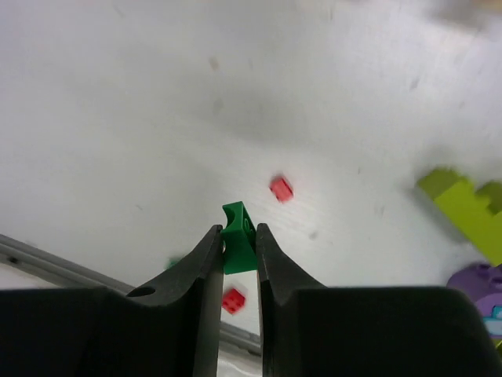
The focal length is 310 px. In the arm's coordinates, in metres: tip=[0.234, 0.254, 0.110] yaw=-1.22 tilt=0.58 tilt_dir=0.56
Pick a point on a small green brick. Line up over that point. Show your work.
Small green brick: pixel (239, 233)
Spot straight below the gripper: (241, 230)
Offset right in the image ≈ 0.000 m
Offset up in the image ≈ 0.001 m
Image right, in the arm's axes = (cos(yaw), sin(yaw)) = (cos(-1.22), sin(-1.22)) = (0.344, -0.939)
Image up, in the arm's axes = (-sin(yaw), cos(yaw)) = (0.939, 0.344)
Move = offset right × image right + offset up × image up = 0.000 × (0.344, -0.939) + 0.001 × (0.939, 0.344) = (0.001, 0.000) m
Goal = tip + move = (0.234, 0.254) + (0.001, 0.000) = (0.235, 0.254) m
Length of the move = √(0.001² + 0.000²) = 0.001 m
Lined up before the move (within 0.02 m)? 0.001 < 0.02, so yes
